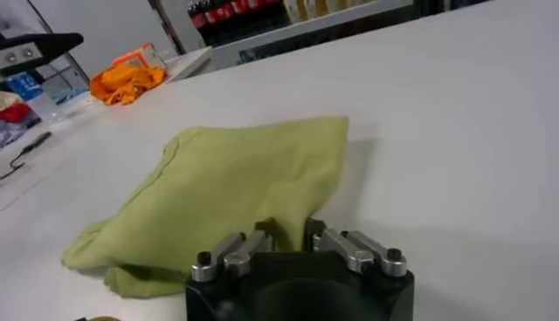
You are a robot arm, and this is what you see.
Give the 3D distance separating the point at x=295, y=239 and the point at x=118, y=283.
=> 0.162 metres
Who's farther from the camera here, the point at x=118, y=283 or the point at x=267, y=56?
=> The point at x=267, y=56
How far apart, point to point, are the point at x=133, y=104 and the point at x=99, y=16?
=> 1.890 metres
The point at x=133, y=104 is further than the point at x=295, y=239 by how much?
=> 0.524 metres
